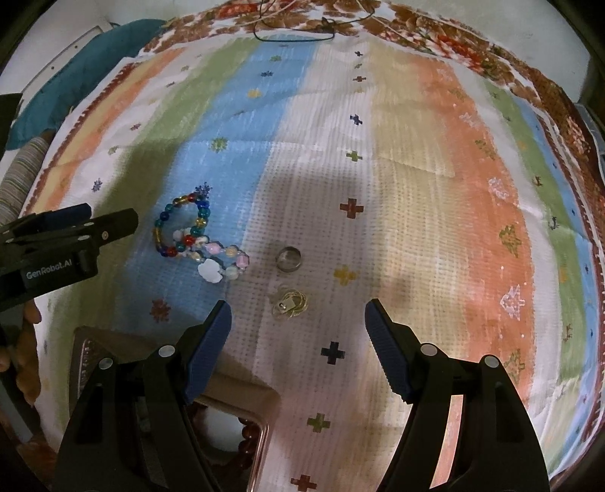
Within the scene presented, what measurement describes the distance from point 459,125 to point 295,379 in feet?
1.179

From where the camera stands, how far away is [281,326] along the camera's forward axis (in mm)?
157

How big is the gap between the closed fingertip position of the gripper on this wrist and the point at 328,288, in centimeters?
4.1

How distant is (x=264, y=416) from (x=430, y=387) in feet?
0.251

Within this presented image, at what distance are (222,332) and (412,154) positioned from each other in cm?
23.3

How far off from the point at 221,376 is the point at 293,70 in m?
0.390

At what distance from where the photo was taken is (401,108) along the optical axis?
0.796 ft

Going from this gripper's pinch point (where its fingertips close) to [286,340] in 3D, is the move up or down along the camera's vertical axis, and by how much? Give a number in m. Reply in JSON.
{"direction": "down", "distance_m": 0.028}

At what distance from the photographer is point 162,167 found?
0.219 m

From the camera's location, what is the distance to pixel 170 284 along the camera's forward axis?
171 mm

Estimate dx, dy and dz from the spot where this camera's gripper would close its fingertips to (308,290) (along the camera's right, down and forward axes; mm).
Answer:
(4, -5, 36)

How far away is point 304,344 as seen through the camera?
0.498 feet

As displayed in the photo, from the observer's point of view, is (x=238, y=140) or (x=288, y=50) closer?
(x=238, y=140)

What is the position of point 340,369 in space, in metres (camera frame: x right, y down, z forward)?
(0.027, 0.084, 0.144)

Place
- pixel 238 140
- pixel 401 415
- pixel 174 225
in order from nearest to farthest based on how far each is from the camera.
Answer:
pixel 401 415 < pixel 174 225 < pixel 238 140

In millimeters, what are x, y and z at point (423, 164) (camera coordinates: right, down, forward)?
(125, -85, 206)

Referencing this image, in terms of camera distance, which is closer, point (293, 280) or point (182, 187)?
point (293, 280)

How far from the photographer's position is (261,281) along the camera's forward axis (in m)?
0.170

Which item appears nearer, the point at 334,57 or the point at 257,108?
the point at 257,108

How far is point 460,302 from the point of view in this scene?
15.8 cm

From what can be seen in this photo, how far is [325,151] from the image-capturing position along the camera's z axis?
21.2cm

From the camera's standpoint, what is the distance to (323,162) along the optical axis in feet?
0.679

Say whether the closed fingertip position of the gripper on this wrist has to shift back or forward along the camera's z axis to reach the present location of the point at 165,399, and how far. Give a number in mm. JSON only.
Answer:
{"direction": "back", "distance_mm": 79}

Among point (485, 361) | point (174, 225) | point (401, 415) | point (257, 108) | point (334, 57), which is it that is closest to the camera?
point (485, 361)

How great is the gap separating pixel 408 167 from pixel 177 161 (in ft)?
0.804

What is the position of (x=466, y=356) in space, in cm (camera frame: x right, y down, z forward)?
(13.6, 9.0, 14.1)

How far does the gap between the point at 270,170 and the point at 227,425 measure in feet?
0.713
